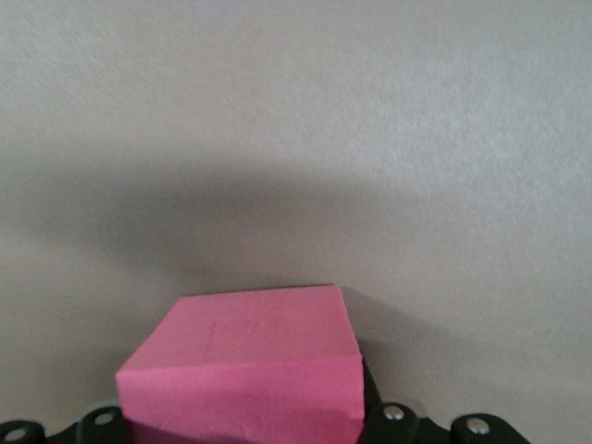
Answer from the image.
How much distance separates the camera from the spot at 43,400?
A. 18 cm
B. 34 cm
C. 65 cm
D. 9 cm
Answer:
A
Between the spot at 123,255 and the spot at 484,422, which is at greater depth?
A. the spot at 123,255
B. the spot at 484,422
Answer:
A
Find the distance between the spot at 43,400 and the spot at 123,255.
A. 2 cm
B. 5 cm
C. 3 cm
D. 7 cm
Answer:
D
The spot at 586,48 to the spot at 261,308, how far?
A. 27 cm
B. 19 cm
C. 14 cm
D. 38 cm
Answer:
C
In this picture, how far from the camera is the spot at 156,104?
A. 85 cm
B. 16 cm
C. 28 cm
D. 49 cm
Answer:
B
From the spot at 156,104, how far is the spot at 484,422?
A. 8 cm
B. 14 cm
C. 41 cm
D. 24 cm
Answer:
B
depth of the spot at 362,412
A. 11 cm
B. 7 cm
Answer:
A
